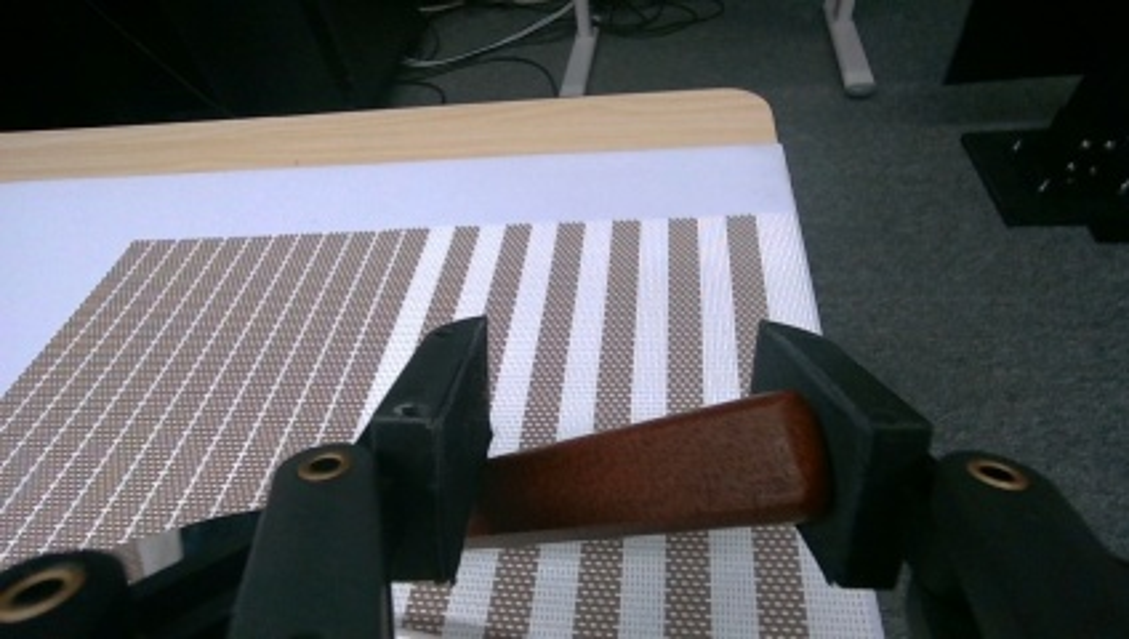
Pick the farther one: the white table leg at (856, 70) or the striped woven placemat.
The white table leg is further.
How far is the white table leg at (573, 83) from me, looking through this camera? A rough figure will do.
Its depth is about 162 cm.
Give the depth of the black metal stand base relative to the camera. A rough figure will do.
Looks like 123 cm.
